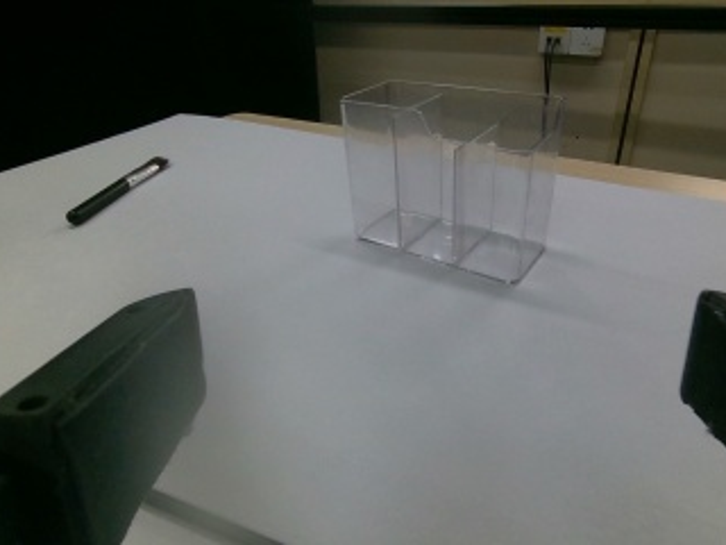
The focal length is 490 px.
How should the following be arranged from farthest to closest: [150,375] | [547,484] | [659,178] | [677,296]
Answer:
[659,178], [677,296], [547,484], [150,375]

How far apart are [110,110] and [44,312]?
2.576 feet

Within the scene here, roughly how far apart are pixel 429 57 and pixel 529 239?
56.67 inches

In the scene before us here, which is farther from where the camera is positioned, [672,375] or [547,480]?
[672,375]

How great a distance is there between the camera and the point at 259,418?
22.9 centimetres

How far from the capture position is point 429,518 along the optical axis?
0.180 meters

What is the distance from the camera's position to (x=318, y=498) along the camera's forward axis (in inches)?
7.58

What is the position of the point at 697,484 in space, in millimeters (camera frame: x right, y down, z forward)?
(127, 81, 178)

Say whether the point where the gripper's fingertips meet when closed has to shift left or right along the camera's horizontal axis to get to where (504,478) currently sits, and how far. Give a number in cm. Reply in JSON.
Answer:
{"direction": "right", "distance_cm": 4.0}

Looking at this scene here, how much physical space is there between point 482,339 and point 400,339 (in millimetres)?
44

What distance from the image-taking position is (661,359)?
234 millimetres

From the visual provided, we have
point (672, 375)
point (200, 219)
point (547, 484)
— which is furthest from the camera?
point (200, 219)

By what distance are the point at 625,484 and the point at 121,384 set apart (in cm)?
18.8

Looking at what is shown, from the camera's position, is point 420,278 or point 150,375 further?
point 420,278

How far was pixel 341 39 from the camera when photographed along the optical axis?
5.563 ft

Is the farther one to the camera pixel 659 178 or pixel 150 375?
pixel 659 178

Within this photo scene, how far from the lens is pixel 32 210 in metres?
0.457

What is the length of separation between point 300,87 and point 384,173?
1202 millimetres

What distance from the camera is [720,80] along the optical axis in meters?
1.188

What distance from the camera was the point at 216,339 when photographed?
281 mm

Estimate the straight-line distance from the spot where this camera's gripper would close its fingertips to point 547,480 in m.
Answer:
0.120

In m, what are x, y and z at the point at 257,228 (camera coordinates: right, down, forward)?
(-0.082, -0.035, 0.393)

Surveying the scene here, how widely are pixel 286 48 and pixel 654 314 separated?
1285mm

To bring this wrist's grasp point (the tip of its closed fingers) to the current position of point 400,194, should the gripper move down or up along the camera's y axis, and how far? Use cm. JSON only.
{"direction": "up", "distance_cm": 5.6}

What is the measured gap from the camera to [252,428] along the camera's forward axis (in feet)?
0.740

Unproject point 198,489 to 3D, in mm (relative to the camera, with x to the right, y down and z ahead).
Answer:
(-65, 87, 202)

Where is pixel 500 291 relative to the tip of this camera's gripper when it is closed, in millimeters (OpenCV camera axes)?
(67, 5, 183)
